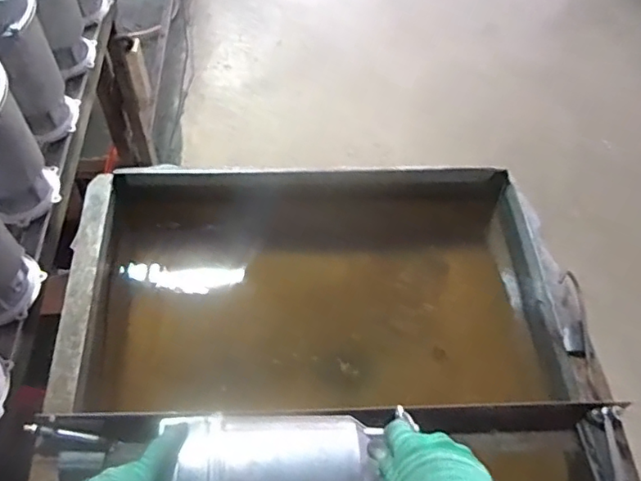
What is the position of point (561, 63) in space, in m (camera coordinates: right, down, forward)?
(1.041, -0.781, 2.581)

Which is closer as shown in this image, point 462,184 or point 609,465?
point 609,465

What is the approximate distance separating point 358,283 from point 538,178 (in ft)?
4.875

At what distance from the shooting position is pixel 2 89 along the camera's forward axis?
71.4cm

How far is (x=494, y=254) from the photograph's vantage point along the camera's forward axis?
1078 mm

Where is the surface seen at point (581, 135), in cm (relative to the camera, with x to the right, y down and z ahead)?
(101.7, -41.8, 233.3)

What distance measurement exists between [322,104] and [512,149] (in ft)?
2.603

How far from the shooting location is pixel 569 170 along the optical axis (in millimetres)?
2266

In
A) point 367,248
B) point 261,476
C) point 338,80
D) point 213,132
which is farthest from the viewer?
point 338,80

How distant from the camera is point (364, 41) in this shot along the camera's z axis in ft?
7.976

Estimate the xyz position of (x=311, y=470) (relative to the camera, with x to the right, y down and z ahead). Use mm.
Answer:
(-13, 250, 608)

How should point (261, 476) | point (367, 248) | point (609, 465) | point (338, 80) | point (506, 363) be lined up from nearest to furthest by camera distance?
point (261, 476) → point (609, 465) → point (506, 363) → point (367, 248) → point (338, 80)

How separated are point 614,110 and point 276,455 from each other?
2.291m

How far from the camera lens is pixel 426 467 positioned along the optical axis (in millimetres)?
496

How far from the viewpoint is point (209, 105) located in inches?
83.61

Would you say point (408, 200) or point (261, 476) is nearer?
point (261, 476)

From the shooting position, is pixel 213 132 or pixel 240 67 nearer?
pixel 213 132

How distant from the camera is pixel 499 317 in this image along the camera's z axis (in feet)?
3.451

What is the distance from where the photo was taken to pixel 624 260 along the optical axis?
2.038m

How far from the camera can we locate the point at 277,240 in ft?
3.629

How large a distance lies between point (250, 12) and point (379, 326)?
2.001 metres

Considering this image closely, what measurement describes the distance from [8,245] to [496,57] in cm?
235.3

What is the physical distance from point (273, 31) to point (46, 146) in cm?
162.9
